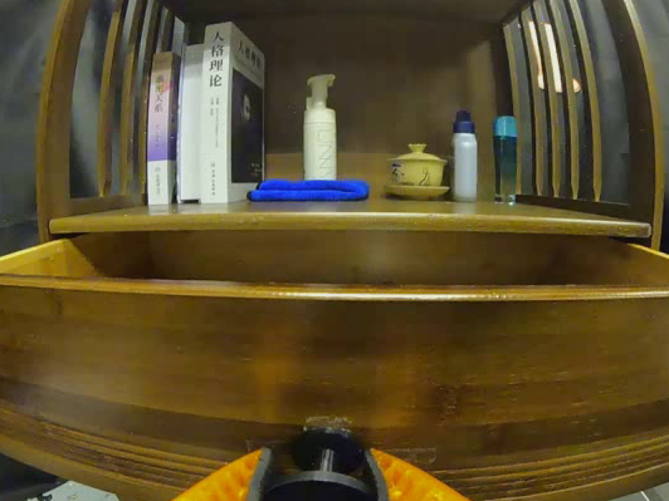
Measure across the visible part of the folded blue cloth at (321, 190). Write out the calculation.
True size: about 13.9 cm
Edges: (254, 190), (369, 190)
Apparent size = 369 - 254 = 115 px
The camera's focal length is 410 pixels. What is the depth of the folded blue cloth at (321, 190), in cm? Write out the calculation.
Distance from the camera = focal length * true size / apparent size = 410 * 13.9 / 115 = 49.6 cm
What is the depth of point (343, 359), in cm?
13.9
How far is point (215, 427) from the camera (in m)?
0.153
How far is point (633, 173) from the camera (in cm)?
28.2
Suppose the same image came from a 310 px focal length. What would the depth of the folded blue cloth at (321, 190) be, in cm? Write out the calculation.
Distance from the camera = focal length * true size / apparent size = 310 * 13.9 / 115 = 37.5 cm
